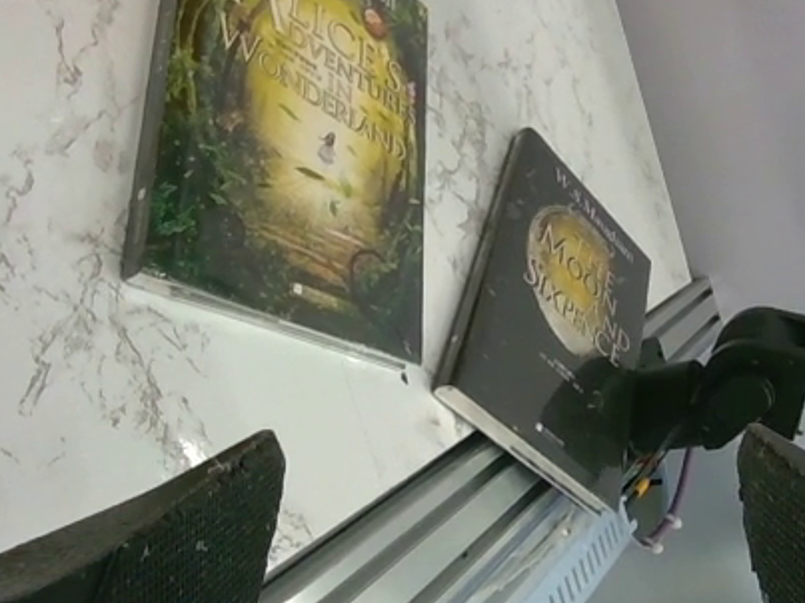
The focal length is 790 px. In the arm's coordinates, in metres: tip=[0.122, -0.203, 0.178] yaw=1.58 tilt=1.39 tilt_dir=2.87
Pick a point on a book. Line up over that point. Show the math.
Book: pixel (278, 174)
Where the gripper would land: (44, 523)
Offset right in the picture ~ 0.057 m
Offset up in the picture ~ 0.150 m
Picture right, in the arm's axes = (cos(yaw), sin(yaw)) = (cos(1.58), sin(1.58)) = (-0.009, 1.000)
Picture up, in the arm's axes = (-sin(yaw), cos(yaw)) = (-1.000, -0.009)
Move = offset right * picture right + offset up * picture up = 0.057 * (-0.009, 1.000) + 0.150 * (-1.000, -0.009) = (-0.151, 0.056) m
Goal = tip + move = (0.122, -0.203) + (-0.151, 0.056) = (-0.029, -0.147) m
Length of the move = sqrt((-0.151)**2 + 0.056**2) = 0.161 m
Lined up to begin with (within 0.02 m)? 0.161 >= 0.02, so no
